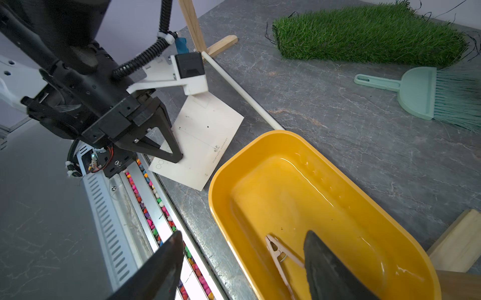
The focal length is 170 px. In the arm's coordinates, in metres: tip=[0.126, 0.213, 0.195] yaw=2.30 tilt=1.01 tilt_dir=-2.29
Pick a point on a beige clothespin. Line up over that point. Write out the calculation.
Beige clothespin: at (277, 255)
Spot straight below the gripper: (264, 249)
Gap right in the image: about 0.017 m
Gap up in the image: about -0.008 m
Image right, in the arm's axes = (cos(yaw), sin(yaw)) = (cos(2.30), sin(2.30)) = (-0.666, 0.746)
Image up, in the arm's axes = (-sin(yaw), cos(yaw)) = (-0.746, -0.666)
Move = gap right * image right + gap up * image up = 0.017 * (-0.666, 0.746) + (-0.008) * (-0.746, -0.666) = (-0.005, 0.018) m
Target = tip + move = (0.126, 0.213) + (-0.005, 0.018) = (0.121, 0.231) m
Length of the move = sqrt((-0.005)^2 + 0.018^2) = 0.019 m
Already lined up (within 0.02 m)? 0.019 < 0.02, so yes
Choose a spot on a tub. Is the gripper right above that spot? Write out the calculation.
Tub: at (216, 202)
Spot straight below the gripper: (264, 249)
Gap right in the image: about -0.062 m
Gap up in the image: about 0.052 m
Image right, in the arm's axes = (cos(yaw), sin(yaw)) = (cos(2.30), sin(2.30)) = (-0.666, 0.746)
Image up, in the arm's axes = (-sin(yaw), cos(yaw)) = (-0.746, -0.666)
Move = gap right * image right + gap up * image up = -0.062 * (-0.666, 0.746) + 0.052 * (-0.746, -0.666) = (0.003, -0.081) m
Target = tip + move = (0.126, 0.213) + (0.003, -0.081) = (0.129, 0.132) m
Length of the move = sqrt(0.003^2 + (-0.081)^2) = 0.081 m
Lined up (within 0.02 m)? 0.081 >= 0.02, so no
